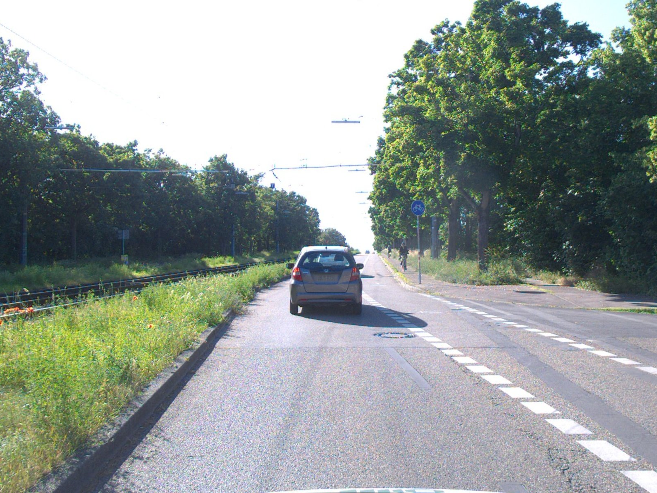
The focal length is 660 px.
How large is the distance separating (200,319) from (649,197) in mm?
15402

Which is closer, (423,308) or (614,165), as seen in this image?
(423,308)

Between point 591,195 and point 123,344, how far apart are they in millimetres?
23114

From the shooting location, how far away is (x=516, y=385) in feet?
23.5

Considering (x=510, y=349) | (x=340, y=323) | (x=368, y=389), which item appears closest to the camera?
(x=368, y=389)

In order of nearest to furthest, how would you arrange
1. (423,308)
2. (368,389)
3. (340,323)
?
(368,389) → (340,323) → (423,308)

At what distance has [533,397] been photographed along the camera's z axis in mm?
6663

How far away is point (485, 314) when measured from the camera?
15277 millimetres

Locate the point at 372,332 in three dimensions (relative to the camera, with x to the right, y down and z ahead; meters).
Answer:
(0.76, 1.43, 11.57)

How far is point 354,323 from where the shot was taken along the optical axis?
13.1 metres

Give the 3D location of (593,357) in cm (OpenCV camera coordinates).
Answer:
(371, 148, 912)

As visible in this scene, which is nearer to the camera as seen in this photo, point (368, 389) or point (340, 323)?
point (368, 389)

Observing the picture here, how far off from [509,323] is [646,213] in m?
10.9

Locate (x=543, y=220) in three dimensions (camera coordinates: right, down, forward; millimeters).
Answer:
(10047, -1135, 30568)

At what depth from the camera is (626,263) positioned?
866 inches

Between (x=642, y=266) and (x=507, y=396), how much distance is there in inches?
676

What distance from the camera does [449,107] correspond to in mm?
24970

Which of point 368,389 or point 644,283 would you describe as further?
point 644,283

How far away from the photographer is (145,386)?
640cm

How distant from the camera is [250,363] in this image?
8610mm

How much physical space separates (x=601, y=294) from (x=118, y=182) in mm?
42564

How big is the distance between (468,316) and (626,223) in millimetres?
10079

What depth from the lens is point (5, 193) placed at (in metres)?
45.8
